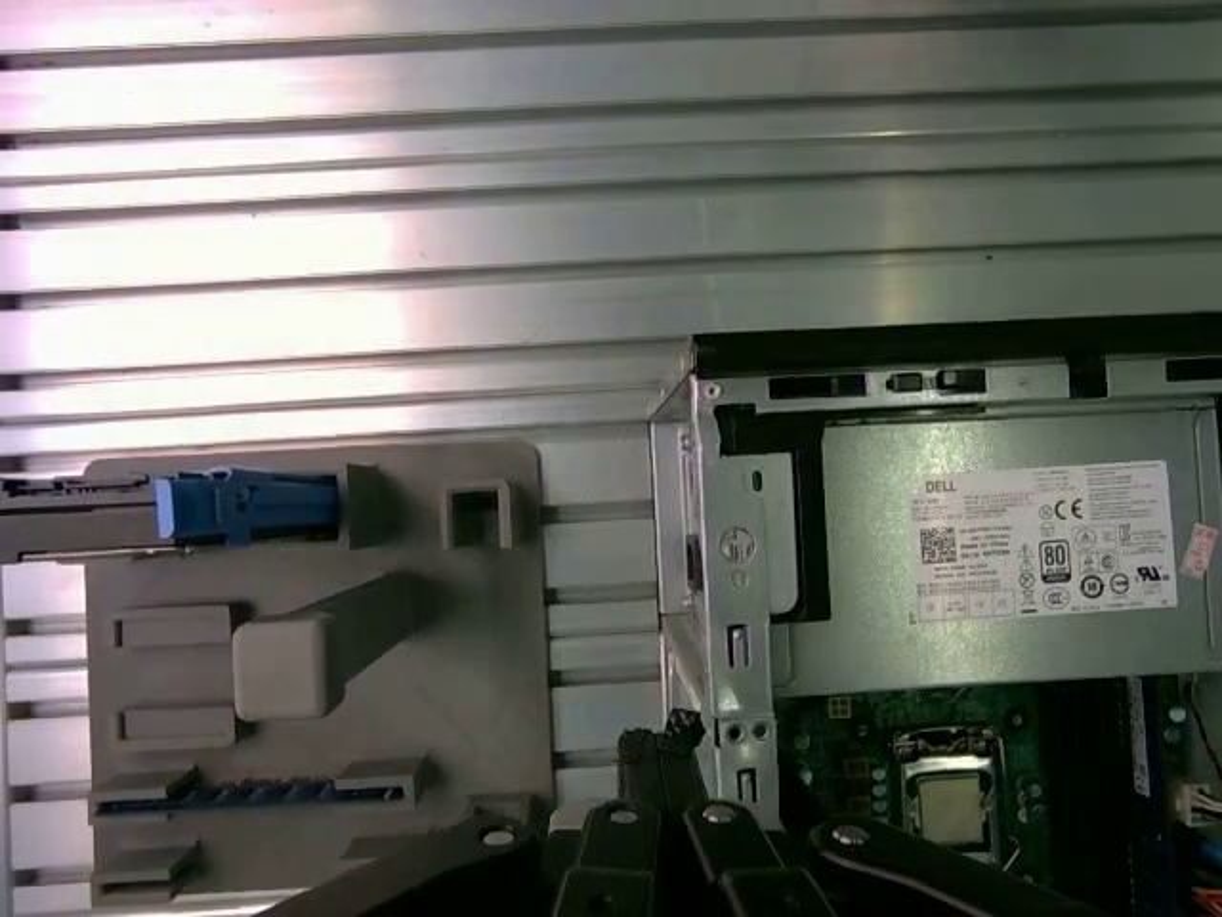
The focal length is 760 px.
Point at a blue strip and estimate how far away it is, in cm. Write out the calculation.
Position in the image: (251, 505)
Endpoints: (244, 469), (249, 544)
Size in the image = √((249 − 244)² + (544 − 469)²) = 75 px
True size ≈ 2.4 cm
Distance = focal length × true size ÷ size in the image = 760 × 2.4 ÷ 75 = 24.3 cm
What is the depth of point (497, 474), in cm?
36.4
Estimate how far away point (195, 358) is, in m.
0.37
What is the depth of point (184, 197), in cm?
36.9
